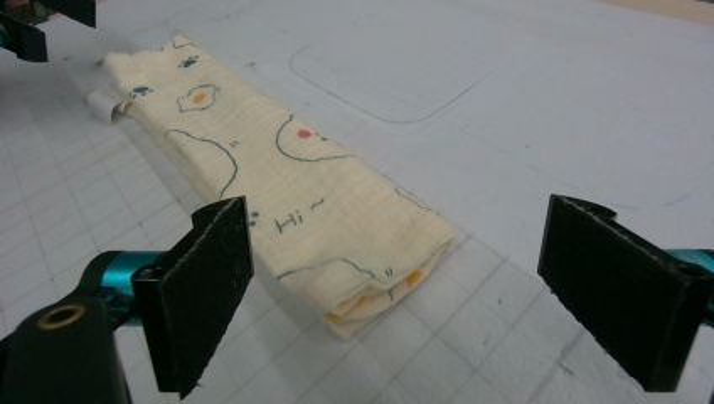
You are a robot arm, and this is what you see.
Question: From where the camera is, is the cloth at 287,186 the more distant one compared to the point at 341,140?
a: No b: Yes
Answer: a

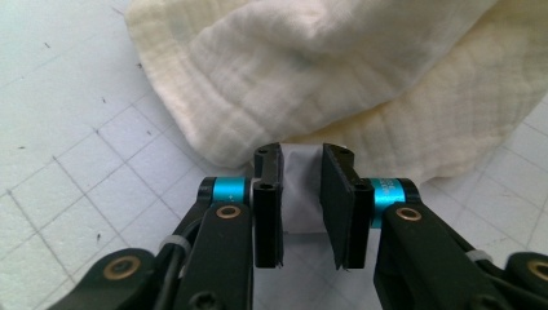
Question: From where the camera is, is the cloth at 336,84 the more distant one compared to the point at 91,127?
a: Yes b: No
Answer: b

